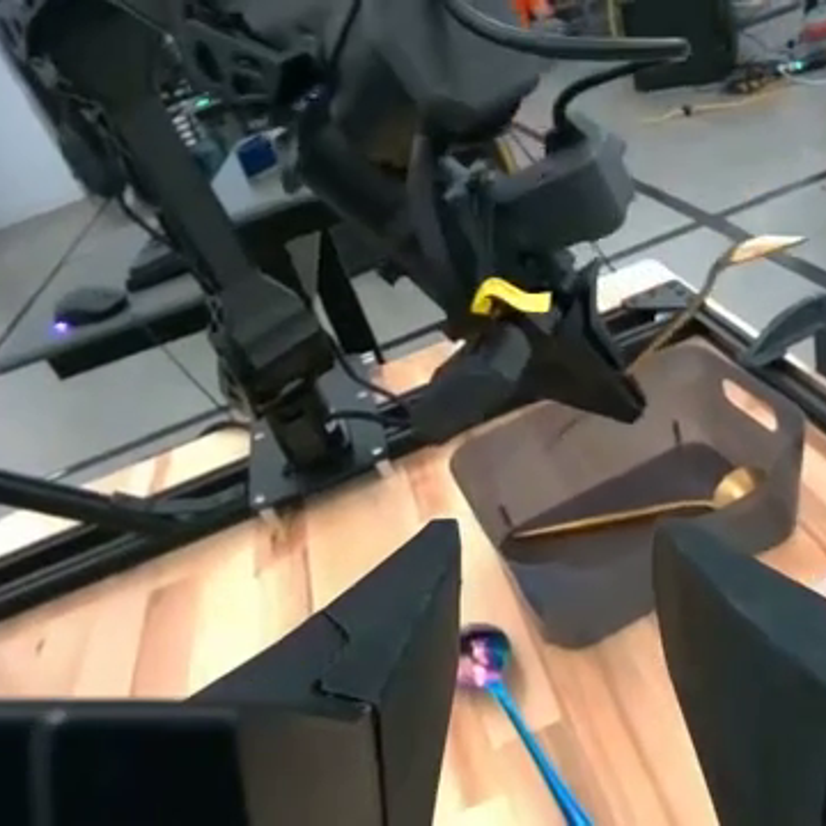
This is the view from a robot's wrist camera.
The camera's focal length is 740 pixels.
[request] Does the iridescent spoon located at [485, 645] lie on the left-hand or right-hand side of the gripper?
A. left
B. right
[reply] A.
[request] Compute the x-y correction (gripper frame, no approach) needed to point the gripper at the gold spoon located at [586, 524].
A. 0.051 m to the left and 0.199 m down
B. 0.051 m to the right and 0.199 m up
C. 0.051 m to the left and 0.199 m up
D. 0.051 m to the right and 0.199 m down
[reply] D.
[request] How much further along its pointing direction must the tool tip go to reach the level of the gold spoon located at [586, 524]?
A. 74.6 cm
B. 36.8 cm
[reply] B.
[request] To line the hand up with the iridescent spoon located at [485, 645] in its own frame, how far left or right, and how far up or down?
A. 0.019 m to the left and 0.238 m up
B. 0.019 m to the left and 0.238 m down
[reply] B.
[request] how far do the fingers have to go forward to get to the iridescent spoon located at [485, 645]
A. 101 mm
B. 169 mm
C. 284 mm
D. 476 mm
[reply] C.
